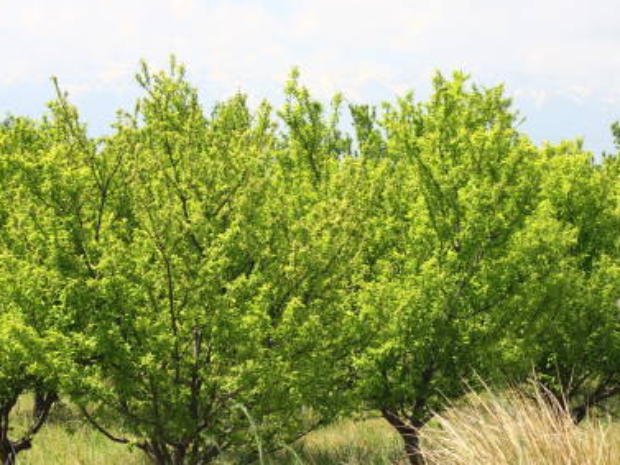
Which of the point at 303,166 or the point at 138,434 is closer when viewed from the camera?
the point at 138,434

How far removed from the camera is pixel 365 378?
1043cm

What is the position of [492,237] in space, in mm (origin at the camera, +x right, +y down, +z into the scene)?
(2541, 69, 10878)

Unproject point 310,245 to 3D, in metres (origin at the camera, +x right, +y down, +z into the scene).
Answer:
(0.00, 0.15, 8.88)

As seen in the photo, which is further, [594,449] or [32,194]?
[32,194]

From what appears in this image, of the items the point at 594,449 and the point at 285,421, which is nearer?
the point at 594,449

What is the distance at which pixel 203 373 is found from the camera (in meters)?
8.02

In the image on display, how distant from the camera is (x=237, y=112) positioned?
1310 cm

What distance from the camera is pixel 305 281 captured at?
889 centimetres

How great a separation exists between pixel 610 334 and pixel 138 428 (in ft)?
27.5

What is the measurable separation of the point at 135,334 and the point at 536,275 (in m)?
5.55

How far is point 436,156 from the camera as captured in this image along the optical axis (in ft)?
36.6

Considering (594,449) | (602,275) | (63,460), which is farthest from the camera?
(63,460)

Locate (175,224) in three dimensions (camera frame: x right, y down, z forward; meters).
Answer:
(-1.38, -0.08, 8.06)

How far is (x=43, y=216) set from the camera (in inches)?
343

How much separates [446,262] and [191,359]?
12.6 ft

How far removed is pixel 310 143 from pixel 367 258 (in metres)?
3.86

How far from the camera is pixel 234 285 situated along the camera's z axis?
7926 mm

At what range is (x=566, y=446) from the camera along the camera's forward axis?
558cm

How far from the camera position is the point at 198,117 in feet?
32.9

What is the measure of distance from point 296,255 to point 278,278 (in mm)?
344

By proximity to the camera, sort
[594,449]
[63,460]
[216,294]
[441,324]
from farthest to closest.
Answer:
[63,460] → [441,324] → [216,294] → [594,449]

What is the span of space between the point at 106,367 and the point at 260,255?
201cm
